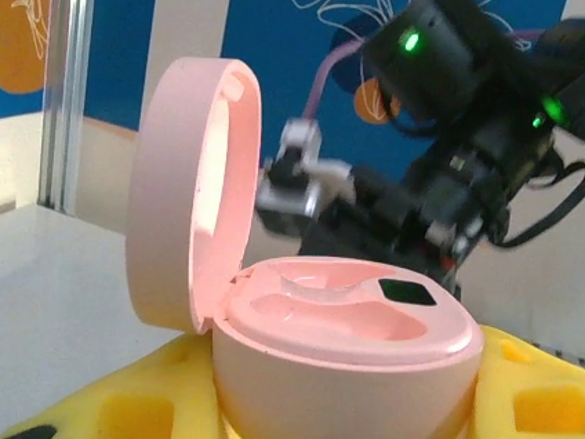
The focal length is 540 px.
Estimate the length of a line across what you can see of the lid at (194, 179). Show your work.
True span ≈ 4.0 cm
Endpoints: (173, 328), (211, 59)
Span in pixels = √((211 − 173)² + (328 − 59)²) = 272 px
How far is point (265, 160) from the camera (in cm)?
76.2
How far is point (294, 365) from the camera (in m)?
0.065
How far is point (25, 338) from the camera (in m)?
0.514
